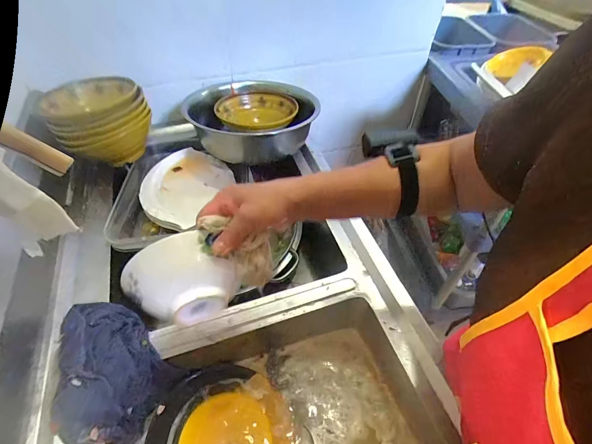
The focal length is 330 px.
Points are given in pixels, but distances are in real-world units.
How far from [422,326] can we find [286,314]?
21.6 cm

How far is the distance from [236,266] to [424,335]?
12.53 inches

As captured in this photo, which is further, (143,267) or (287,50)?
(287,50)

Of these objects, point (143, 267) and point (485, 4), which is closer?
point (143, 267)

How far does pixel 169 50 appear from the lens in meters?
0.942

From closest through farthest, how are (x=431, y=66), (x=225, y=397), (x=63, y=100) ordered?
(x=225, y=397) → (x=63, y=100) → (x=431, y=66)

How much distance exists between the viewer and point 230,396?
57.1cm

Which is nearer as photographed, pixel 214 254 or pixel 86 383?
pixel 214 254

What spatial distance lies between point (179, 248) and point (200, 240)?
2.5 centimetres

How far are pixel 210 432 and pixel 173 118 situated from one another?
74.9cm

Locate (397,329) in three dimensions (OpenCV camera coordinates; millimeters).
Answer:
(159, 169, 520)

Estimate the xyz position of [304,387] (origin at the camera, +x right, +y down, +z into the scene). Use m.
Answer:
(0.014, 0.290, 0.581)

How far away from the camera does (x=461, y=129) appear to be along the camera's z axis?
115.1 centimetres

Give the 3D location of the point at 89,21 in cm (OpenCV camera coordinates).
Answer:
(-57.1, -55.3, 91.6)

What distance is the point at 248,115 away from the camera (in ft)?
2.869

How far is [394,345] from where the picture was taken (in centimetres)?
51.3

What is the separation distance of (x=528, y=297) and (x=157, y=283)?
1.144 feet

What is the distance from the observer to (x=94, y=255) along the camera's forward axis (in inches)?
24.42

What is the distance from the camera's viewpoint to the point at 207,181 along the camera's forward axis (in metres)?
0.778

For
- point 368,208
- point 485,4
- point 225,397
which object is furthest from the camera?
point 485,4

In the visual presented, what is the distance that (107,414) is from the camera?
1.415ft

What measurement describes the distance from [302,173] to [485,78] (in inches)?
22.62

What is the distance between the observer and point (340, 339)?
627 millimetres
